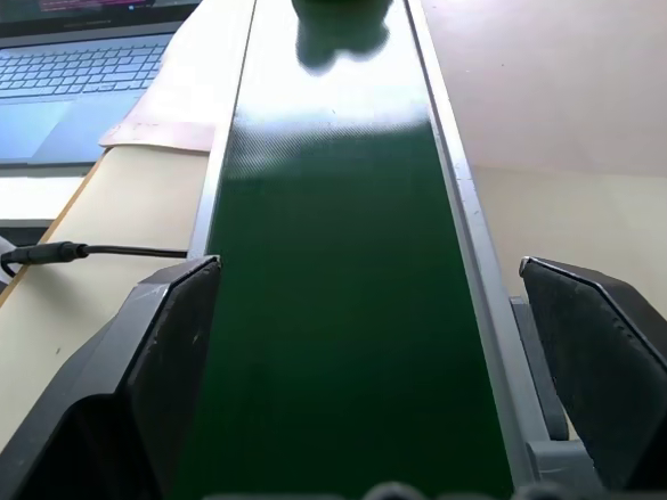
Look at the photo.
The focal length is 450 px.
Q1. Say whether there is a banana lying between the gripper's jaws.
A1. No, there is no banana between the jaws.

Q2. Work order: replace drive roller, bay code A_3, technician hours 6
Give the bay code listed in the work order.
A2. A_3

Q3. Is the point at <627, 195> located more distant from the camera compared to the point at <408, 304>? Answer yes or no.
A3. Yes.

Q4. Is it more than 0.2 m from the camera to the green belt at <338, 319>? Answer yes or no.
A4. No.

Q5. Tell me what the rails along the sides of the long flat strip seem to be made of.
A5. Grey metal, possibly aluminium

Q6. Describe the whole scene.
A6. Two dark gripper jaws frame a glossy green conveyor belt with grey side rails, and a dark rounded shape is reflected near its far end. A laptop sits at the upper left, and a black cable runs across a pale surface below it. Bright light glares off the far part of the belt.

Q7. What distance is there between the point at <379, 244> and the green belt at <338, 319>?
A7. Approx. 0.031 m.

